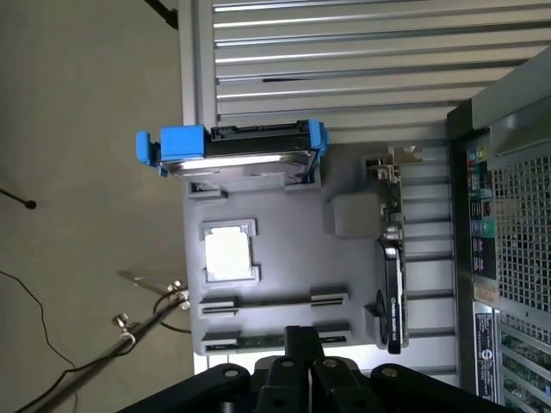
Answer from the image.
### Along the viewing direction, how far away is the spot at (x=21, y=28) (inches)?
Approximately 50.2in.

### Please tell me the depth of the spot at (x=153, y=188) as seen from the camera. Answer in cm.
Looks like 121.2cm.

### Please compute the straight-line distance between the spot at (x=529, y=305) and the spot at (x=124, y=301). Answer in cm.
My estimate is 121.7cm.

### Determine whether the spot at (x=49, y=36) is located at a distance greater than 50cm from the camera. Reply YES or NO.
YES

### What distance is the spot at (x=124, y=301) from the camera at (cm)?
It's roughly 119.7cm from the lens.

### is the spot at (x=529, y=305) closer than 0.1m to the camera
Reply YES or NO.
NO

